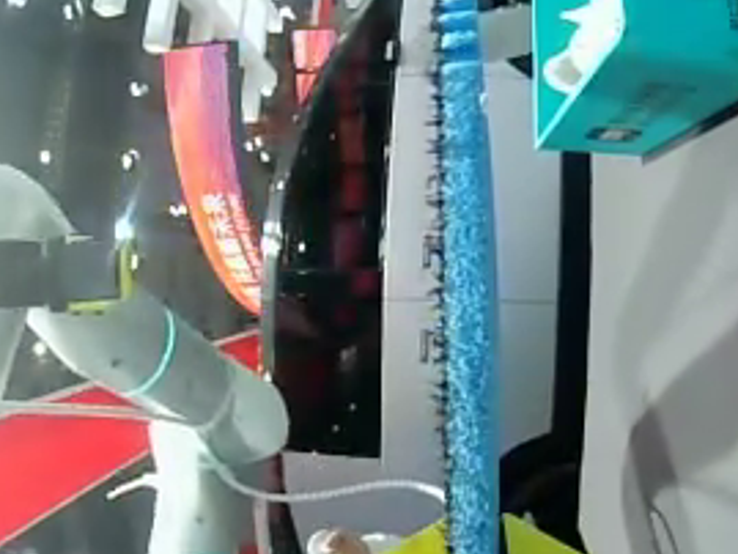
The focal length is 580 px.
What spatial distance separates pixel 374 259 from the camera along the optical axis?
8.908ft

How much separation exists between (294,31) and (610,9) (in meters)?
6.413

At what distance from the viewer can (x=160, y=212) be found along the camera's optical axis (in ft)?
20.379

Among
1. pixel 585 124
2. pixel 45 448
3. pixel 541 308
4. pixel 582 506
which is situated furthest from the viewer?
pixel 45 448

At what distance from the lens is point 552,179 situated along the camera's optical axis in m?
2.602

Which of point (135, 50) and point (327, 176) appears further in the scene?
point (135, 50)

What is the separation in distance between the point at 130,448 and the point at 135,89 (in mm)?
3898

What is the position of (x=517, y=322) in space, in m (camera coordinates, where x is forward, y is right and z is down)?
(2.626, 0.684, 0.208)

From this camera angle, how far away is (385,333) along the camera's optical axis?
268.7cm

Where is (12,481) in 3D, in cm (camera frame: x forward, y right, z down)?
(443.3, -340.5, 177.4)

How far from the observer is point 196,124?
5.932 metres

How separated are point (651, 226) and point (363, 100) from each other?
2.240 metres

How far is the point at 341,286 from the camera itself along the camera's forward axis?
2.751 m

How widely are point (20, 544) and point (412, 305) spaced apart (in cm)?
468.7

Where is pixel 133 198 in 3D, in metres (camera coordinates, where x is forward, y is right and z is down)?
(6.111, -2.662, -0.884)

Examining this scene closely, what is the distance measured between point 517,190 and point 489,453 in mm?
2666

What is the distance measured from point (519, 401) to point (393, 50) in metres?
1.792

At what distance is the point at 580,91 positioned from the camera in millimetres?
439

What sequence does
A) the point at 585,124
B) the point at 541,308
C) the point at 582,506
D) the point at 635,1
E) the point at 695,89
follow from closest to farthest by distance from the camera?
the point at 635,1, the point at 695,89, the point at 585,124, the point at 582,506, the point at 541,308

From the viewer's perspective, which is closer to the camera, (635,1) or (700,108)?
(635,1)

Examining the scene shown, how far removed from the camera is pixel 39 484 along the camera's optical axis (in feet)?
15.417

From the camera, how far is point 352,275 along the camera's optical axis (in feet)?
8.984
